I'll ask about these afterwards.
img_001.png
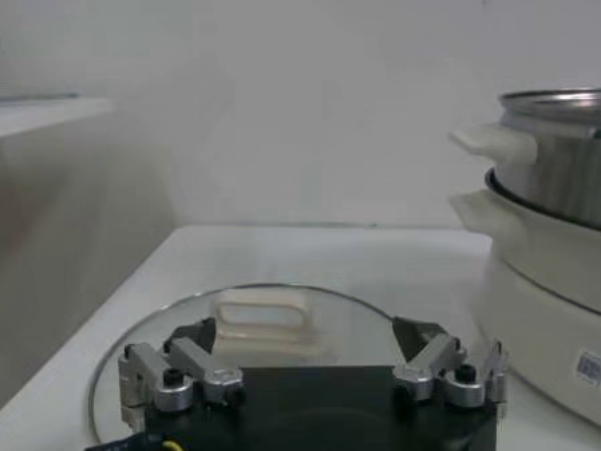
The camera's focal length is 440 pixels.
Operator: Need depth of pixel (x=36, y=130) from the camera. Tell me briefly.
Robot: Pixel (x=36, y=130) sits 69.4 cm from the camera.
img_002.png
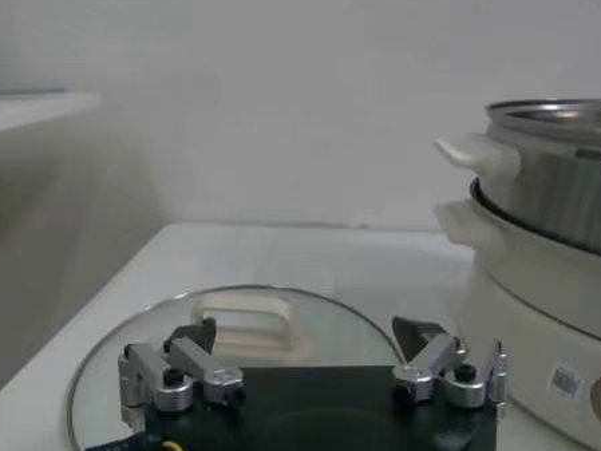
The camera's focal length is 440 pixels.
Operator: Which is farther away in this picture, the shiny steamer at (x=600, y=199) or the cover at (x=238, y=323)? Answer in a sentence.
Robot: Checking the shiny steamer at (x=600, y=199) against the cover at (x=238, y=323), the farther from the camera turns out to be the cover.
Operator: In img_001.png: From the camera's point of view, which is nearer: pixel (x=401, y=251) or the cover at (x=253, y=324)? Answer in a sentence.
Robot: Between pixel (x=401, y=251) and the cover at (x=253, y=324), the one more in the foreground is the cover at (x=253, y=324).
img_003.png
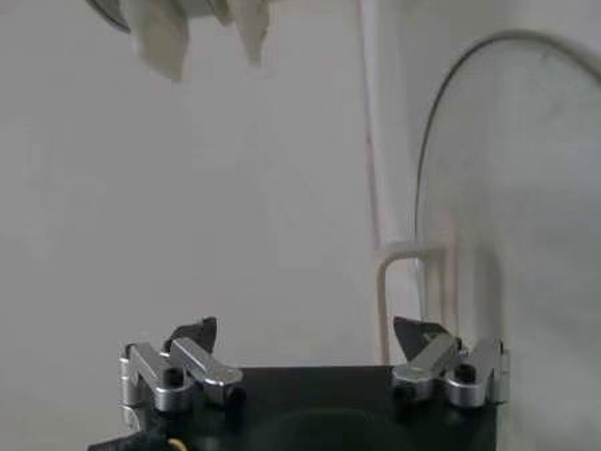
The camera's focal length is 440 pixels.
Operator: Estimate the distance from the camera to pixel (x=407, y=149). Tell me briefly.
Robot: The range from the camera to pixel (x=407, y=149) is 41.9 cm.
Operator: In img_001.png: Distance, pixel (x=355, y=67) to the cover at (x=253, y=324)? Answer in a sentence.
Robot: Measured in 3D, the distance from pixel (x=355, y=67) to the cover at (x=253, y=324) is 43.0 cm.
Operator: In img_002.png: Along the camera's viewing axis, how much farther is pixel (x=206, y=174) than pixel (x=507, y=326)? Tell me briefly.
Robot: The range offset of pixel (x=206, y=174) beyond pixel (x=507, y=326) is 36.2 cm.
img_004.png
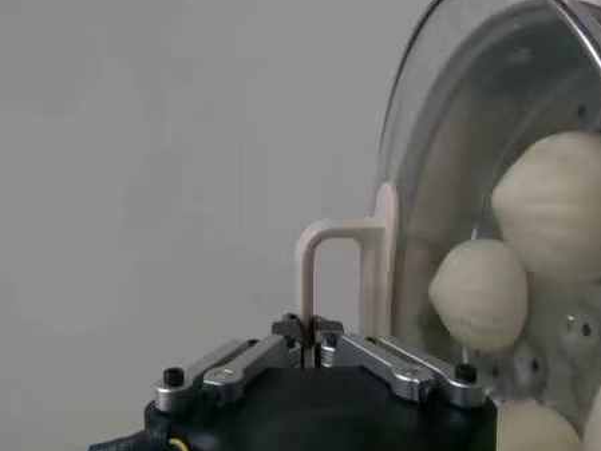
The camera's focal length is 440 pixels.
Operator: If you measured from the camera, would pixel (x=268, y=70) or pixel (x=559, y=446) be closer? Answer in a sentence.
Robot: Between pixel (x=268, y=70) and pixel (x=559, y=446), the one closer to the camera is pixel (x=559, y=446).
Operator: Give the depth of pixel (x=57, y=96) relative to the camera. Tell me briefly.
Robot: The depth of pixel (x=57, y=96) is 48.4 cm.
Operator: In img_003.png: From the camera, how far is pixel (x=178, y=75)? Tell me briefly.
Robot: The distance between the lens and pixel (x=178, y=75) is 30.0 cm.
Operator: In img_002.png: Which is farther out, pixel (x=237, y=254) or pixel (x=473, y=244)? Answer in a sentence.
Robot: Between pixel (x=473, y=244) and pixel (x=237, y=254), the one that lies farther from the camera is pixel (x=237, y=254).
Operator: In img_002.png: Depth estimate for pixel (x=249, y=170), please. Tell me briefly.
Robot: Looking through the camera, pixel (x=249, y=170) is about 69.8 cm away.
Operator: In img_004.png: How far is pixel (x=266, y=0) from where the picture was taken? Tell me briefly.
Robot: The distance between the lens and pixel (x=266, y=0) is 49.5 cm.
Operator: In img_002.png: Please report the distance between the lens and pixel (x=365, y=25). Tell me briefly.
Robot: Pixel (x=365, y=25) appears at a camera distance of 61.7 cm.
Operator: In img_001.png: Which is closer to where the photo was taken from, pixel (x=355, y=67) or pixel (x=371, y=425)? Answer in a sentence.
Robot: When pixel (x=355, y=67) and pixel (x=371, y=425) are compared by distance to the camera, the closer is pixel (x=371, y=425).
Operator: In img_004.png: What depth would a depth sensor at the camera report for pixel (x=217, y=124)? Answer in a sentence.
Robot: The estimated depth of pixel (x=217, y=124) from the camera is 50.5 cm.
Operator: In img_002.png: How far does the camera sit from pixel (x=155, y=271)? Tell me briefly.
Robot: The camera's distance to pixel (x=155, y=271) comes out to 56.7 cm.
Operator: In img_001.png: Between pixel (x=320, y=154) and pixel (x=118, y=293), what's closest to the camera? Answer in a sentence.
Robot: Comparing how far pixel (x=320, y=154) and pixel (x=118, y=293) are from the camera, the nearer is pixel (x=118, y=293).
